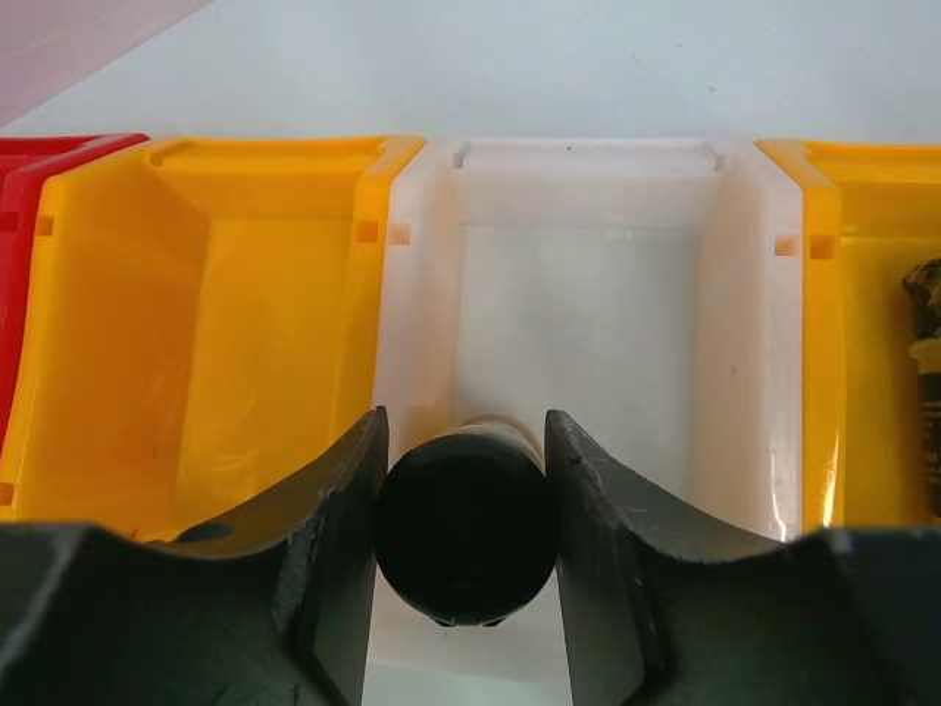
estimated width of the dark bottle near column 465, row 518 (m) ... 0.037
